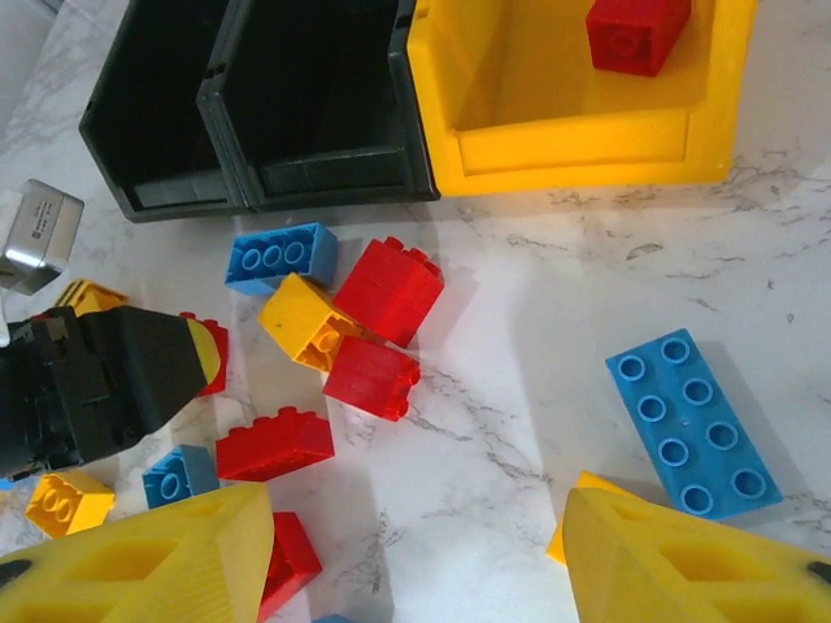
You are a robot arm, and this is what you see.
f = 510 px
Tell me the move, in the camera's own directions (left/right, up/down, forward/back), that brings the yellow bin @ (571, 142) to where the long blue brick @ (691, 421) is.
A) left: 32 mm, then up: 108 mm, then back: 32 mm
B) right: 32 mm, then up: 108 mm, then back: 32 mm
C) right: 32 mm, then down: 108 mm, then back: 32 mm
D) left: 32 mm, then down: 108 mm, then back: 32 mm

C)

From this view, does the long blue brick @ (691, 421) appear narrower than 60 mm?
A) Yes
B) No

A)

